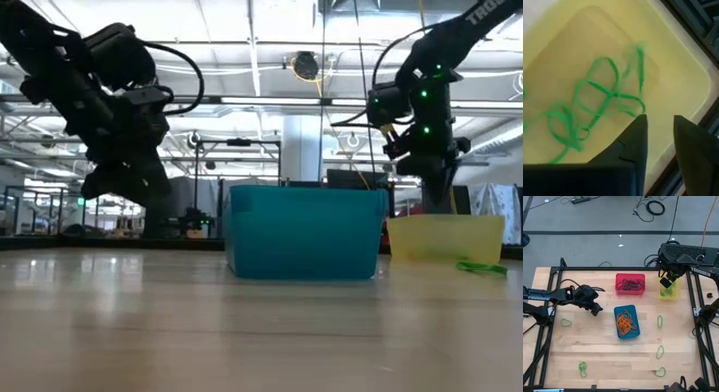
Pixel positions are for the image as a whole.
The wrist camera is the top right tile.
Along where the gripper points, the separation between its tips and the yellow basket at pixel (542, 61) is 0.070 m.
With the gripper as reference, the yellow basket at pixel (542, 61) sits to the left.
